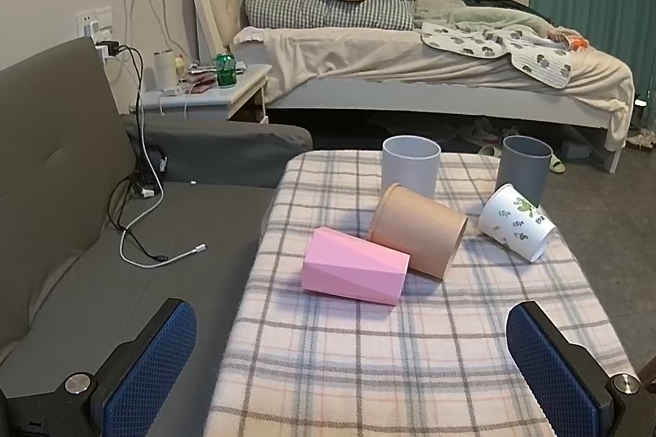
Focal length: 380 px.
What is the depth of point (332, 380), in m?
0.296
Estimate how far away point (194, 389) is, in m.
0.473
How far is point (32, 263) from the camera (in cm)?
55.5
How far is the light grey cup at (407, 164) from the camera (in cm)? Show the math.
True span ≈ 7.0 cm
Opposite edges: (381, 161), (438, 169)
Apparent span = √((438 − 381)² + (169 − 161)²) = 58 px
Depth = focal length × true span ÷ apparent span = 380 × 7.0 ÷ 58 = 45.9 cm
